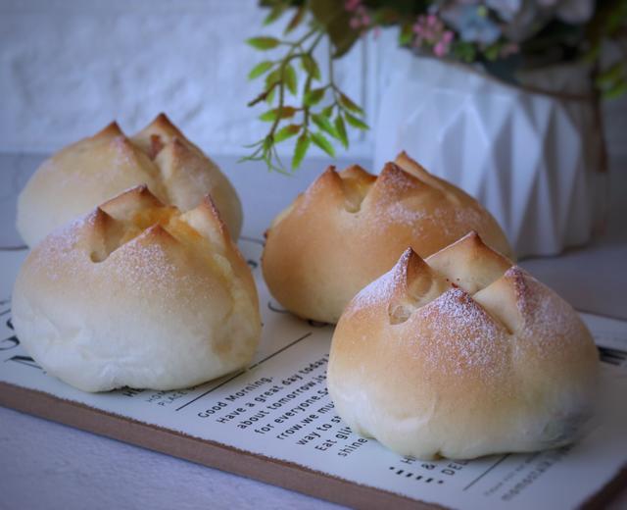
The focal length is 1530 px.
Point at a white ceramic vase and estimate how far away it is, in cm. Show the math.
Location: (502, 146)
Opposite edges: (388, 81), (602, 203)
Apparent span = sqrt((602 - 388)**2 + (203 - 81)**2) = 246 px
Real span ~ 11.9 cm
Depth = focal length * real span / apparent span = 1530 * 11.9 / 246 = 74.0 cm
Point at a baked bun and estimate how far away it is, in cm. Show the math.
Location: (462, 359)
Opposite edges: (331, 347), (598, 371)
Apparent span = sqrt((598 - 331)**2 + (371 - 347)**2) = 268 px
Real span ~ 9.4 cm
Depth = focal length * real span / apparent span = 1530 * 9.4 / 268 = 53.7 cm
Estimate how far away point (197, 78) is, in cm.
97.0
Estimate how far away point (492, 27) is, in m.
0.689
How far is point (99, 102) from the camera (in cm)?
98.3
